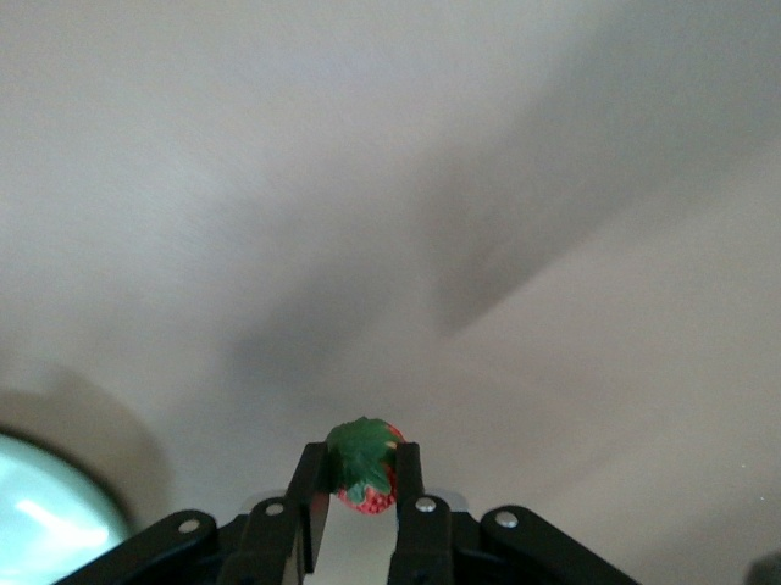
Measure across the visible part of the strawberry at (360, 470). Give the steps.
True size ≈ 3.0 cm
Edge pixels: (355, 508), (368, 419)
Size in pixels = √((368 − 355)² + (508 − 419)²) = 90 px
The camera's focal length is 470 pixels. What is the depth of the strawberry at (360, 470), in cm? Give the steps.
Depth = focal length × true size ÷ size in pixels = 470 × 3.0 ÷ 90 = 15.7 cm
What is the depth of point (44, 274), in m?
0.24
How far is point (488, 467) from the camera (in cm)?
29.1
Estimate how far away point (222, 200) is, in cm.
22.2
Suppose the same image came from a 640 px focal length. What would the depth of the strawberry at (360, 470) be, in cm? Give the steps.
Depth = focal length × true size ÷ size in pixels = 640 × 3.0 ÷ 90 = 21.3 cm
